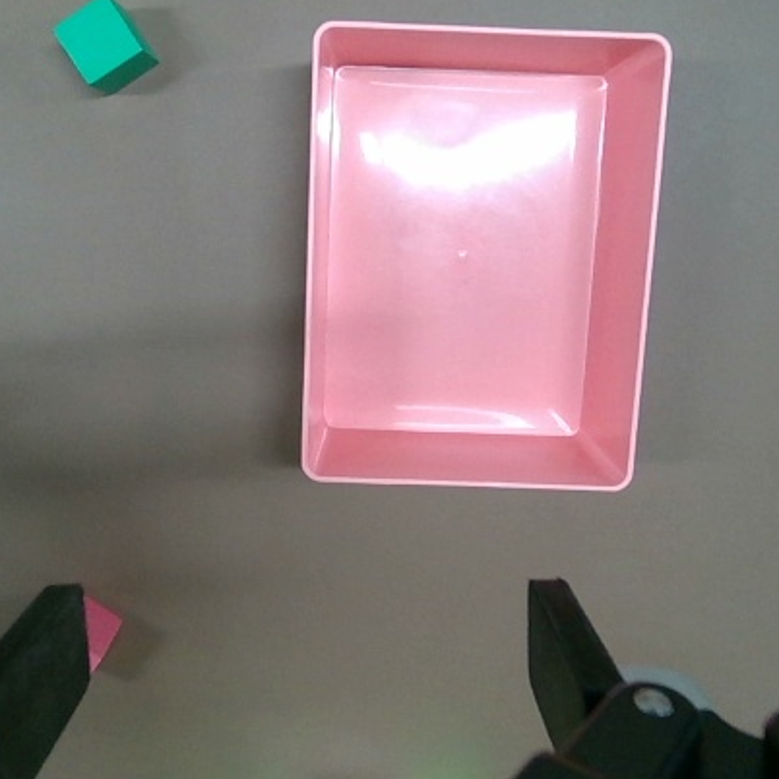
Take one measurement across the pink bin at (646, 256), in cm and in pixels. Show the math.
Physical span ≈ 32.6 cm
Edges: (478, 485), (492, 30)
Apparent span = √((492 − 478)² + (485 − 30)²) = 455 px
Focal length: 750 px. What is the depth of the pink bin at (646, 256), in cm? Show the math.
Distance from the camera = focal length × physical span ÷ apparent span = 750 × 32.6 ÷ 455 = 53.7 cm
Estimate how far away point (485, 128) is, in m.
0.604
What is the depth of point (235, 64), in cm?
59.8
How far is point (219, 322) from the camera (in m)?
0.632
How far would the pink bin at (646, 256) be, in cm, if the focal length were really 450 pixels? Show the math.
Distance from the camera = focal length × physical span ÷ apparent span = 450 × 32.6 ÷ 455 = 32.2 cm
